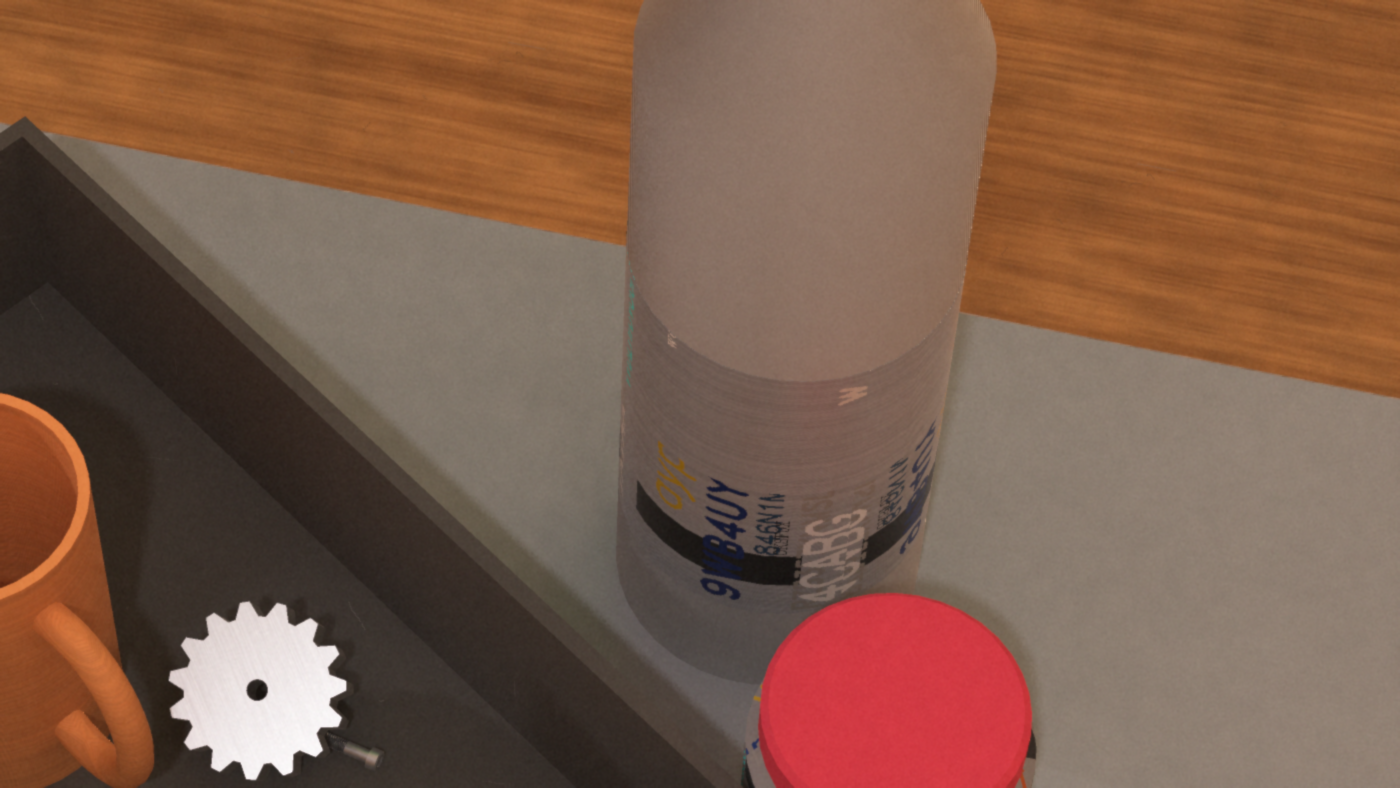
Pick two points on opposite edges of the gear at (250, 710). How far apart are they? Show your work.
Physical size ≈ 4.5 cm
Edge pixels: (219, 771), (295, 625)
Apparent size = √((295 − 219)² + (771 − 625)²) = 165 px
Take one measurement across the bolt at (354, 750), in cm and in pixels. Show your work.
Physical size ≈ 1.8 cm
Edge pixels: (325, 739), (381, 762)
Apparent size = √((381 − 325)² + (762 − 739)²) = 61 px
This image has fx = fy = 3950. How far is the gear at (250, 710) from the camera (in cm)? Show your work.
Distance from the camera = focal length × physical size / apparent size = 3950 × 4.5 / 165 = 107.7 cm
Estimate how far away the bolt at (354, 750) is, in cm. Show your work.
Distance from the camera = focal length × physical size / apparent size = 3950 × 1.8 / 61 = 116.6 cm
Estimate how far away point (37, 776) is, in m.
1.087
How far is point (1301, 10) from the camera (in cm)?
237.0
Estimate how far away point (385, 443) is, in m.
1.163
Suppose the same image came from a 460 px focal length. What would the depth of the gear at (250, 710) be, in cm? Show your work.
Distance from the camera = focal length × physical size / apparent size = 460 × 4.5 / 165 = 12.5 cm
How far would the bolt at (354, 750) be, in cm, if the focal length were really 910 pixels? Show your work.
Distance from the camera = focal length × physical size / apparent size = 910 × 1.8 / 61 = 26.9 cm
